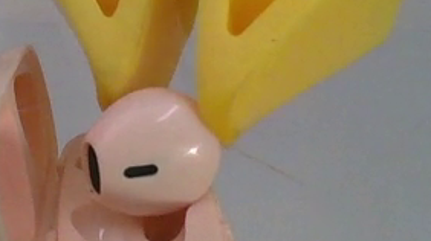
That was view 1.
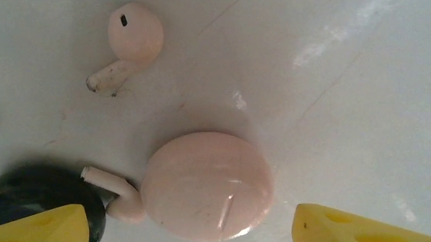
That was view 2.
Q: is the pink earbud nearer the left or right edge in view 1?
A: left
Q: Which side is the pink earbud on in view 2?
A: left
